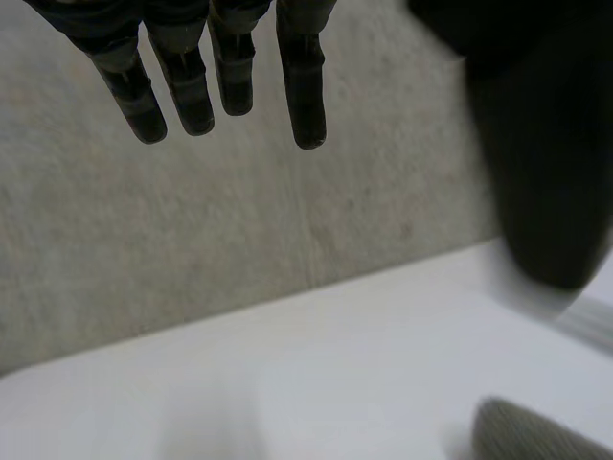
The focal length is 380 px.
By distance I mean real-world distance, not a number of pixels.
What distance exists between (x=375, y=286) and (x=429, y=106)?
364 mm

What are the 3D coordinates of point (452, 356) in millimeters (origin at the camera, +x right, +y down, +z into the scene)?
(189, 160, 488)

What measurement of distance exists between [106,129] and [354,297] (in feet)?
1.620

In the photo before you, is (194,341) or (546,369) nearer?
(546,369)

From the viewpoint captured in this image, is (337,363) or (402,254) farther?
(402,254)

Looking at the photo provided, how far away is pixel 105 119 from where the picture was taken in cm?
57.7

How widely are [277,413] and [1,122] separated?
0.562 metres

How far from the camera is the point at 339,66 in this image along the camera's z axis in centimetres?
66.5

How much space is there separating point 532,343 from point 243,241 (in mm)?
471

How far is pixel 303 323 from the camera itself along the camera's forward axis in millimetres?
621

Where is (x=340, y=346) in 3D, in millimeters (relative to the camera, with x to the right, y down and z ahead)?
(48, 165, 548)

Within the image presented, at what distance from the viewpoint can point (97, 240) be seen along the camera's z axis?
609mm

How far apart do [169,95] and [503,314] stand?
621 millimetres

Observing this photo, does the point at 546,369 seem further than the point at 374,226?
No

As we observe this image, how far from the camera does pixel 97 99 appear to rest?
56.8 centimetres

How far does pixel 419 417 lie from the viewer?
405 mm

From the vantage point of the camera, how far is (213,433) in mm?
429

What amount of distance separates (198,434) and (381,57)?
66.3 centimetres

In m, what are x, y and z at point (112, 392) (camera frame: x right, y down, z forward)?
(-0.272, 0.222, 0.520)

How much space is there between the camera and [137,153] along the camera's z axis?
59.9 centimetres

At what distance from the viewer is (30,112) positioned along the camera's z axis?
547 mm
